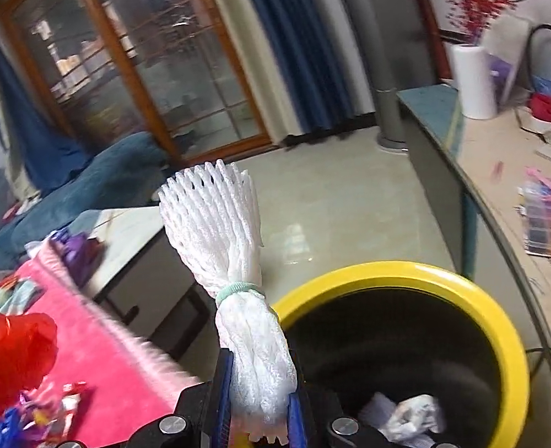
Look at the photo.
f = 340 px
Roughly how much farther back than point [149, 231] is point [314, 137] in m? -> Approximately 1.29 m.
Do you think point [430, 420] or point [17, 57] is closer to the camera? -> Point [430, 420].
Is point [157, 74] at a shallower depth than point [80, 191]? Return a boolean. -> False
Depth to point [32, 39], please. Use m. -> Approximately 2.01 m.
